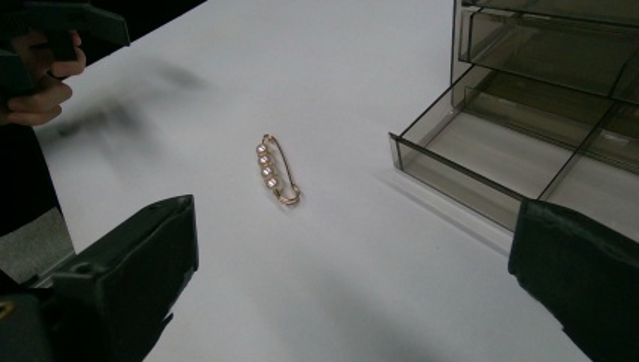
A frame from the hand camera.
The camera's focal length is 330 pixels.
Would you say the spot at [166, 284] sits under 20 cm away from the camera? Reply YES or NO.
YES.
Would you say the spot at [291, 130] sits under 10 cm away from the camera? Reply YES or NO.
NO.
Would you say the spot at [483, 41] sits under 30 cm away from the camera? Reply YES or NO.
YES.
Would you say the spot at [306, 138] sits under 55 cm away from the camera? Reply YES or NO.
YES.
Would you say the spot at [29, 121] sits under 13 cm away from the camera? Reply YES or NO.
NO.
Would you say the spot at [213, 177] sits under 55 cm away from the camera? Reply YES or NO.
YES.
